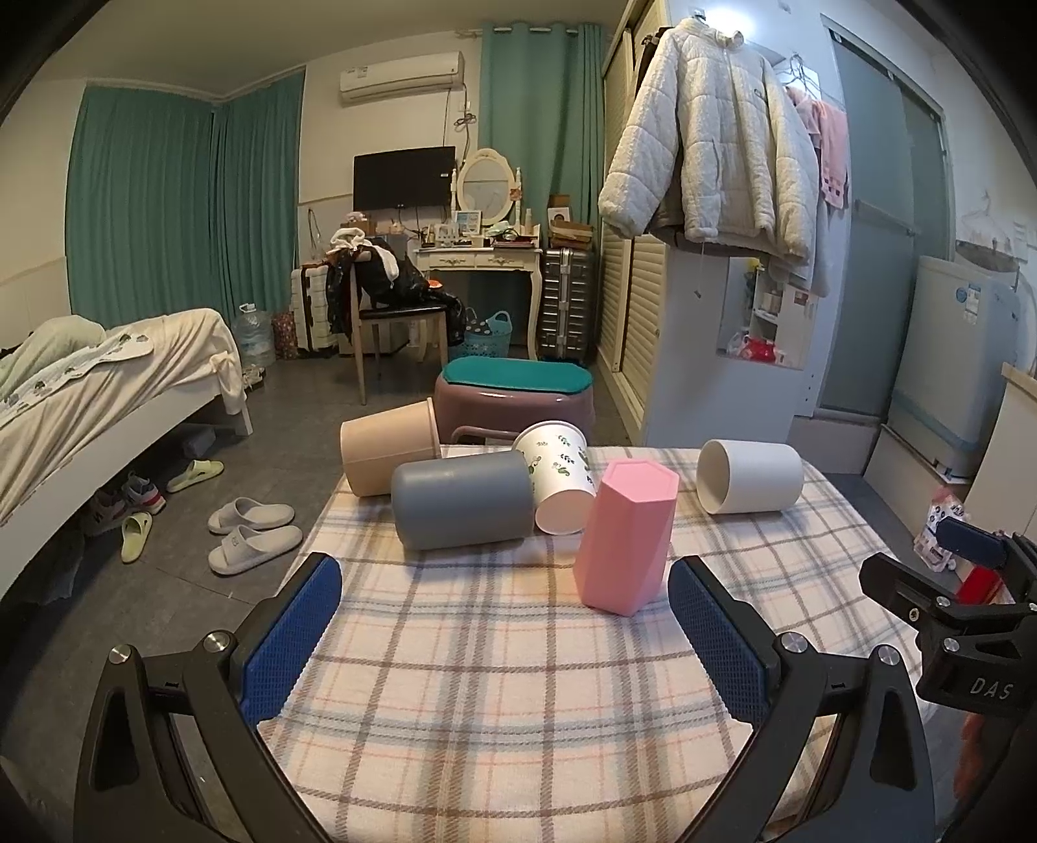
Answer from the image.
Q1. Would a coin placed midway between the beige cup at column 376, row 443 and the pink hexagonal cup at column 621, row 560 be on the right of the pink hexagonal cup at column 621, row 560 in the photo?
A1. no

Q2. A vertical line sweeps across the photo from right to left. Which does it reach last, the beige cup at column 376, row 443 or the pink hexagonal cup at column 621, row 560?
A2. the beige cup

